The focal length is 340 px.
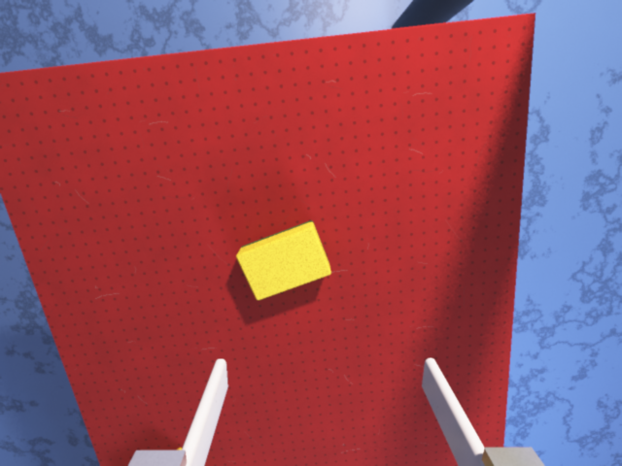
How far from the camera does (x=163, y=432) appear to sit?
1.693ft

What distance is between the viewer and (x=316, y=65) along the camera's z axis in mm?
376

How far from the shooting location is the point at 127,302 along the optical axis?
454 millimetres

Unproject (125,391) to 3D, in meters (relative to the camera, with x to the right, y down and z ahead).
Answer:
(-0.268, 0.230, 0.494)

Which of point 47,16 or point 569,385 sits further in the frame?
point 569,385

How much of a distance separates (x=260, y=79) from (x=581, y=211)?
4.103 ft

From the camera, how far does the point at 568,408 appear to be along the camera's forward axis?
4.569ft

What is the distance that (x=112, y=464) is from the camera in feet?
1.75

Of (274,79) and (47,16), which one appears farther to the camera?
(47,16)

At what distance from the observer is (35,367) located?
1297 mm

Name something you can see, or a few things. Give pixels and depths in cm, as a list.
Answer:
- sponge (284, 260): 40.4 cm

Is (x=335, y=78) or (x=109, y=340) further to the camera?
(x=109, y=340)

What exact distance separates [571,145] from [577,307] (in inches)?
23.65

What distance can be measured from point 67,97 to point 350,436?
58.9cm

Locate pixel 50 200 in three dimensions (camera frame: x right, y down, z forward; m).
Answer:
(-0.316, -0.039, 0.414)

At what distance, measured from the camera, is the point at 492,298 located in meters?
0.46

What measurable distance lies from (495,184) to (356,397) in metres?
0.35

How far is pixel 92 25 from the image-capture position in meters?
0.98
